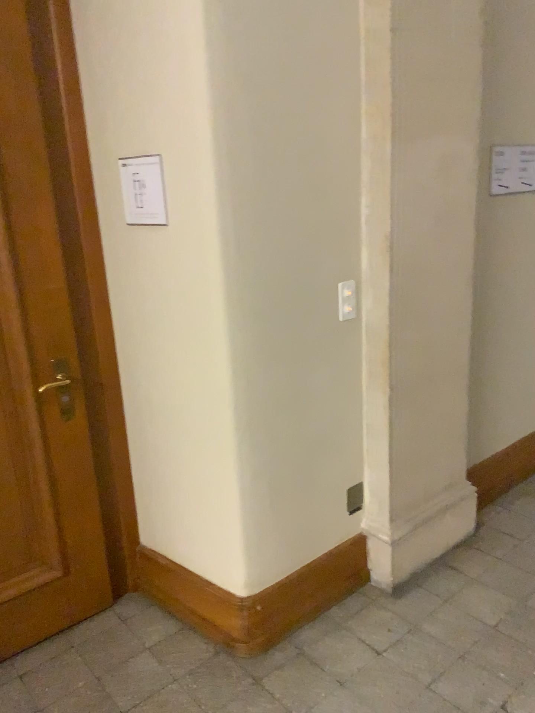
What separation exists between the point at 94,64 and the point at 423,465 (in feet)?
6.45

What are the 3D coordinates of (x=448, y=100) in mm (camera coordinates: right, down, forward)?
(668, -911, 2166)

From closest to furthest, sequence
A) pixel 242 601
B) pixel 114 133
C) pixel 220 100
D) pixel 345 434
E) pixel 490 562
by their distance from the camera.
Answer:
pixel 220 100 < pixel 114 133 < pixel 242 601 < pixel 345 434 < pixel 490 562

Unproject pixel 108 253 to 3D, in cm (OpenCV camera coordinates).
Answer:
(-57, -34, 214)

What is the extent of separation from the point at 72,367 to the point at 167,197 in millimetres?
739

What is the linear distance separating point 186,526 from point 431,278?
1.33m

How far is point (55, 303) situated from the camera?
2074 millimetres

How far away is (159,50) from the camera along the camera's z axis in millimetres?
1744

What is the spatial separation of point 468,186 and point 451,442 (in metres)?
1.08

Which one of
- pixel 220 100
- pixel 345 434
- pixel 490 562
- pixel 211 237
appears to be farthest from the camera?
pixel 490 562

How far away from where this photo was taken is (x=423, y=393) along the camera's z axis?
7.89ft

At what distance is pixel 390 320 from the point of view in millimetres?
2160

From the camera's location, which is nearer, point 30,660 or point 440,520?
point 30,660

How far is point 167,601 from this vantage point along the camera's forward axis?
7.82ft

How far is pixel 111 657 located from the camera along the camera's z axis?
84.6 inches

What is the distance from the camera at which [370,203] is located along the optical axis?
2.09 m

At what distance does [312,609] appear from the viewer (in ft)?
7.53

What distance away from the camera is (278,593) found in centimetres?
220

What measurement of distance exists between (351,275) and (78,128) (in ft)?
3.58

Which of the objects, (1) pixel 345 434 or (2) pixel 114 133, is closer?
(2) pixel 114 133

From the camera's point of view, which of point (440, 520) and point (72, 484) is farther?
point (440, 520)

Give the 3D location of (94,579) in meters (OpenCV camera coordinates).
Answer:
(-0.69, 0.92, 2.37)

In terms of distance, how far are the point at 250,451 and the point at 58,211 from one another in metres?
1.05
